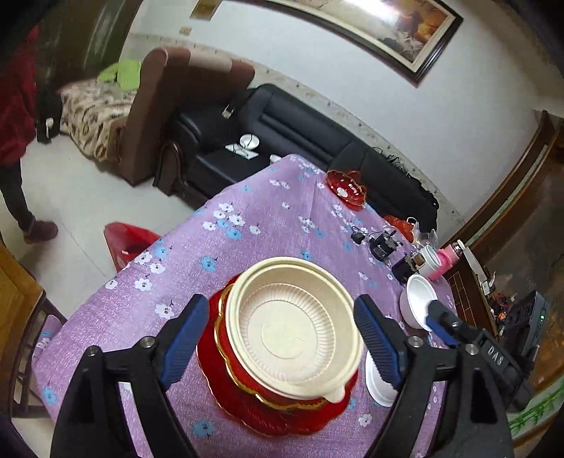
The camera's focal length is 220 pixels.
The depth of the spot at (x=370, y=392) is 26.1 centimetres.
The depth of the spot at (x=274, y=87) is 138.3 centimetres.
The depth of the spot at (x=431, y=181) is 151.6 centimetres.
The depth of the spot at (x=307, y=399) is 14.3 centimetres.
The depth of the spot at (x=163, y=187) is 129.7 centimetres.
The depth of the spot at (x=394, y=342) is 7.4 centimetres.
